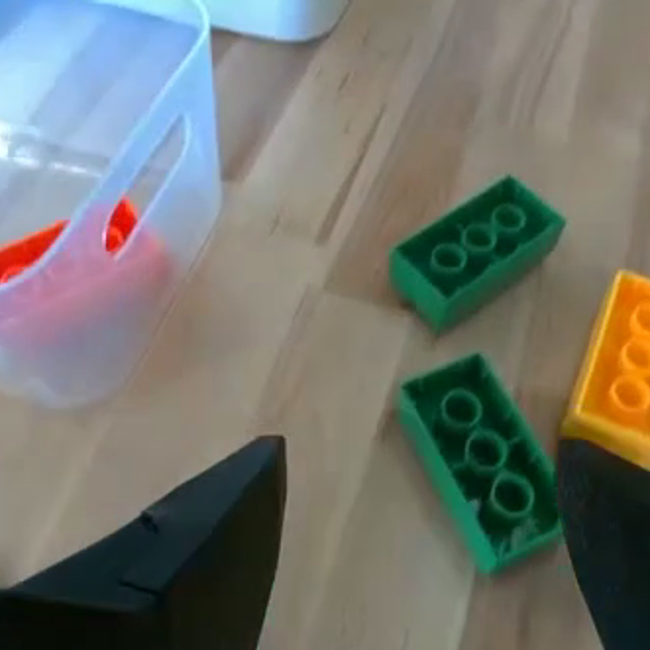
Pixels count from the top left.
Measure the width of the green block seen at 484,460 from the image. A rough figure will do. Answer in a sentence.
The green block seen at 484,460 is roughly 4 cm across.

How long do you think the green block seen at 484,460 is? A rough figure will do. Answer in a sentence.
The real-world length of the green block seen at 484,460 comes to approximately 6 cm.

Say the depth of the green block seen at 484,460. A rough figure will do. Answer in a sentence.
The green block seen at 484,460 lies at roughly 20 cm from the camera.

